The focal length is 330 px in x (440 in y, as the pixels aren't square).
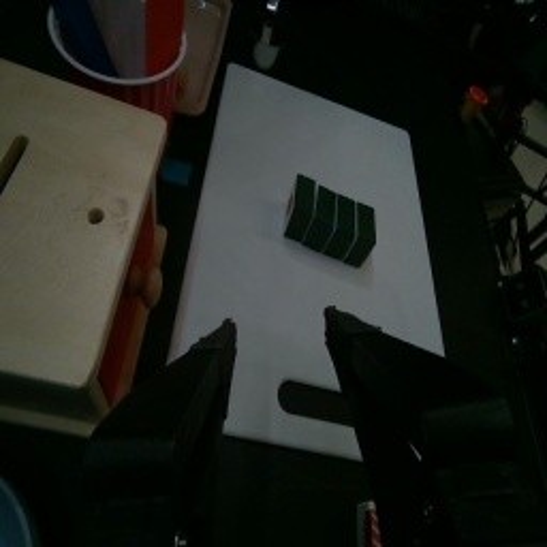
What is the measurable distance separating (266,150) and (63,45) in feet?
0.725

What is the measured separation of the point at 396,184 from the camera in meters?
0.442

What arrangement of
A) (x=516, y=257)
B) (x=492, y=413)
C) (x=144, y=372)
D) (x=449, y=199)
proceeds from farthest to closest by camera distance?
(x=516, y=257) → (x=449, y=199) → (x=144, y=372) → (x=492, y=413)

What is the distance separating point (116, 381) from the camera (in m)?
0.242

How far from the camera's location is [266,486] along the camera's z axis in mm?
256

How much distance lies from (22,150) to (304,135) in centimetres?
31.2

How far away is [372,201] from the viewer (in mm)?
415

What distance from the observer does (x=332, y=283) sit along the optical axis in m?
0.348

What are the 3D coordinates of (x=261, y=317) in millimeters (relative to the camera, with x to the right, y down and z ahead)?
(-6, 29, 310)

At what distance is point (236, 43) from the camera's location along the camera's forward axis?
46.3 centimetres

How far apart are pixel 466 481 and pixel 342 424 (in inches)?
9.19

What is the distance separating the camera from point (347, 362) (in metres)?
0.122

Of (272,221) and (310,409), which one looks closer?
(310,409)

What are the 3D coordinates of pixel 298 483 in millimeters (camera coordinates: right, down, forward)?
(24, 124, 263)

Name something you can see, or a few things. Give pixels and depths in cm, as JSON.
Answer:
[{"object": "sushi roll", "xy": [330, 216], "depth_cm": 33.2}, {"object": "white board", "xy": [257, 280], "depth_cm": 32.3}]

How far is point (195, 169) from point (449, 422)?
1.074 ft

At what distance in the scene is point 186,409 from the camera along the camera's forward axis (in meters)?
0.081

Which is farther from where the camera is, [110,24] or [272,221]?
[272,221]
